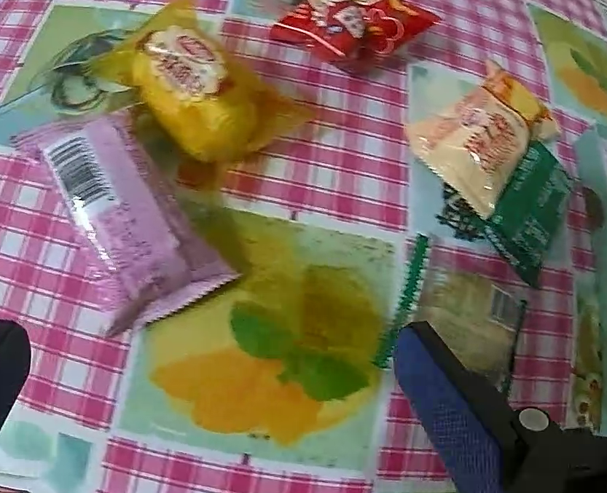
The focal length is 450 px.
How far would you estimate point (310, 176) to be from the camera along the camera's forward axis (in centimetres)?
23.8

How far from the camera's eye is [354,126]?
25.4 centimetres

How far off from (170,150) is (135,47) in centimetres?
5.8

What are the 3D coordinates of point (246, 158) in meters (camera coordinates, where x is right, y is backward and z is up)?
(-0.030, -0.233, 0.047)

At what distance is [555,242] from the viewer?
26.0cm

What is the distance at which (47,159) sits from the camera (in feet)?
0.555

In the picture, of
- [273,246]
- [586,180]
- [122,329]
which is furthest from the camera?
[586,180]

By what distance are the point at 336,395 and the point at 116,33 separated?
248 mm

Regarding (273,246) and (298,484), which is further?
(273,246)

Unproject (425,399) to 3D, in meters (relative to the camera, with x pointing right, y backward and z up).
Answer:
(0.030, -0.100, -0.036)

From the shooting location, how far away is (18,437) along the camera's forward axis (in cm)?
16.5

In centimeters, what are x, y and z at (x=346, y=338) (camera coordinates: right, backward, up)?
(2.2, -21.5, -4.5)

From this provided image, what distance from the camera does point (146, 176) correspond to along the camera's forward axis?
18.1cm

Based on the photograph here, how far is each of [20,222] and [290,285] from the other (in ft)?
0.467

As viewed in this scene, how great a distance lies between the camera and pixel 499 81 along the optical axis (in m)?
0.247

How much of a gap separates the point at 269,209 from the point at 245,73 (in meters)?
0.069

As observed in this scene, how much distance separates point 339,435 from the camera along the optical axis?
0.199 meters

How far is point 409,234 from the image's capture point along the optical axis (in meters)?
0.239

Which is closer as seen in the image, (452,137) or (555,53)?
(452,137)

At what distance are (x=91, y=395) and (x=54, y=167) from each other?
0.345ft

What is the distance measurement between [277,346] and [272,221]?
0.062 meters

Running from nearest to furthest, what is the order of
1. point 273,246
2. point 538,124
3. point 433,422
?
point 433,422, point 273,246, point 538,124

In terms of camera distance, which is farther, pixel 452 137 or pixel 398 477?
pixel 452 137
